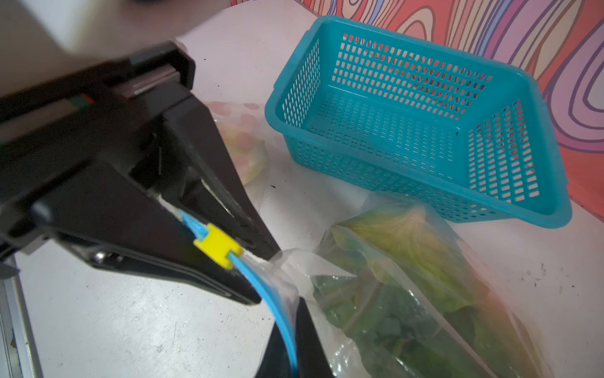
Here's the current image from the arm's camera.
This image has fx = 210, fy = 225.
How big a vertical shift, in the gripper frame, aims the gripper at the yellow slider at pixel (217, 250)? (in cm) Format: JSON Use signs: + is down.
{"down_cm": -3.1}
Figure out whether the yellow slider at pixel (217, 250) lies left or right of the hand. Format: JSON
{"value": "left"}
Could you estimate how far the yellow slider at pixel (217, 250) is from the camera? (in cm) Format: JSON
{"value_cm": 8.2}
